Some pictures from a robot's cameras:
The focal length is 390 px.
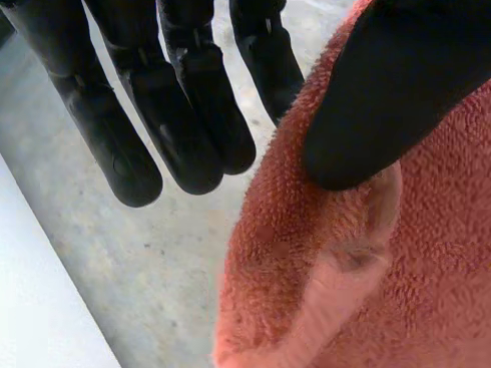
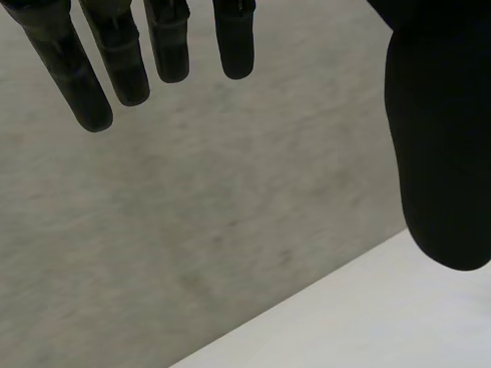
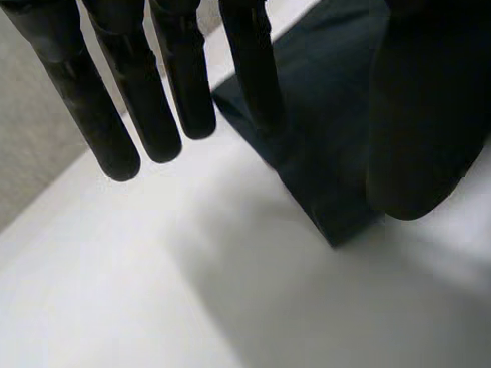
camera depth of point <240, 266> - 19.8 cm
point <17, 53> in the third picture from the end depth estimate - 109.8 cm
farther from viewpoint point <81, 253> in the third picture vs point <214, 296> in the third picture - Point <81, 253> in the third picture
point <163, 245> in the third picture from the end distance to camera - 64.7 cm
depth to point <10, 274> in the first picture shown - 57.8 cm
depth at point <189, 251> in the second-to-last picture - 64.8 cm
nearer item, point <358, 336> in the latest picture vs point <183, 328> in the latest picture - Point <358, 336> in the latest picture
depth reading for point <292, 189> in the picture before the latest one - 75.2 cm
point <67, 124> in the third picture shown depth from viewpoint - 56.8 cm
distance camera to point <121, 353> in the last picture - 20.4 cm
